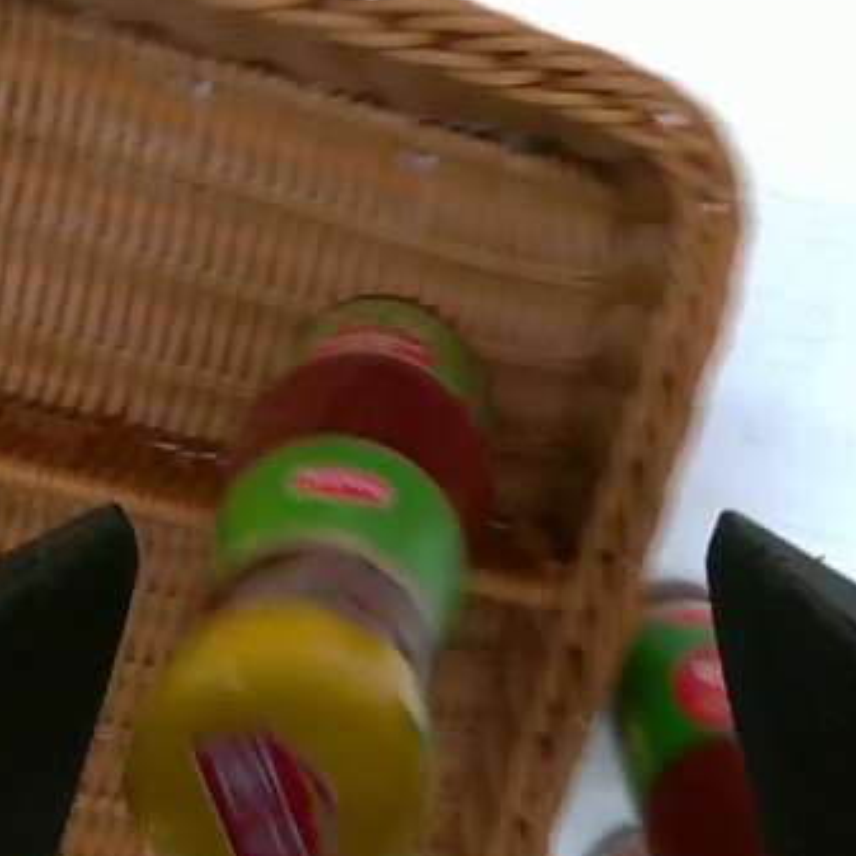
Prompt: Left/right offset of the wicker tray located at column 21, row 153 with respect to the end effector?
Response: 11.3 cm to the left.

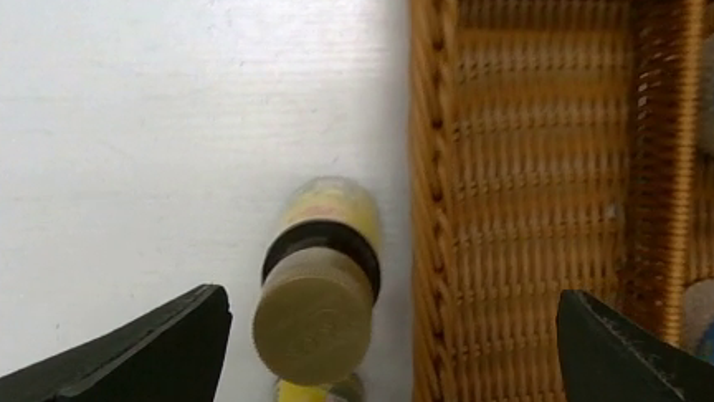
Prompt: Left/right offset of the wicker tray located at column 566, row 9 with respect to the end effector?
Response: 7.2 cm to the right.

